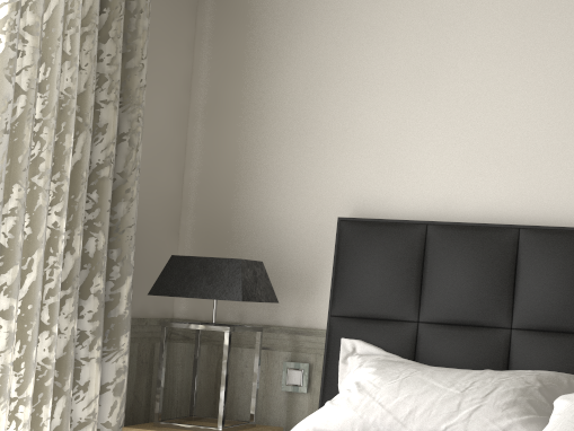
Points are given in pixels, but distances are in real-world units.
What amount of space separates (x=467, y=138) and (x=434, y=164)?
0.18 m

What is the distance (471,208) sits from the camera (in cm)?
410

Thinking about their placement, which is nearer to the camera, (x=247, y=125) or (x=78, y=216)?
(x=78, y=216)

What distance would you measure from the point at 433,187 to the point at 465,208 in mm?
169

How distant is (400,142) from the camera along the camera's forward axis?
14.0 ft

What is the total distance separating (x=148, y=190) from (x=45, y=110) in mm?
817

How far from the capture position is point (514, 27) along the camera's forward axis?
13.4 feet

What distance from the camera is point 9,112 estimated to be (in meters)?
3.64

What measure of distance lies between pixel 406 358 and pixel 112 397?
1157 millimetres

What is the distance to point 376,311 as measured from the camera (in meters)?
4.11

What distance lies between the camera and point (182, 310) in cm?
470

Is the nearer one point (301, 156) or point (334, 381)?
point (334, 381)

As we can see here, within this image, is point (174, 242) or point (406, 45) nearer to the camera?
point (406, 45)

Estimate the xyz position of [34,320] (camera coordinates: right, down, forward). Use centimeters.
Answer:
(-86, 38, 376)

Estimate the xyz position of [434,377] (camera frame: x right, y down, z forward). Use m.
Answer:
(0.52, 0.59, 3.54)

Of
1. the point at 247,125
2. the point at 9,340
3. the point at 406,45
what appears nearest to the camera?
the point at 9,340

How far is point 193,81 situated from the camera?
479cm

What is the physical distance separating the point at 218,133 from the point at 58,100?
100cm

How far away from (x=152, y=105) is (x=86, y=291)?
948 millimetres

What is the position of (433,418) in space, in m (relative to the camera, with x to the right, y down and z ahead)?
(0.50, 0.70, 3.37)

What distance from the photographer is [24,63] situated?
372 cm

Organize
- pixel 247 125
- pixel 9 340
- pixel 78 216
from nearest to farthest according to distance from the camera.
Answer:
pixel 9 340 < pixel 78 216 < pixel 247 125

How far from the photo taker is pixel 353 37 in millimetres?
4434
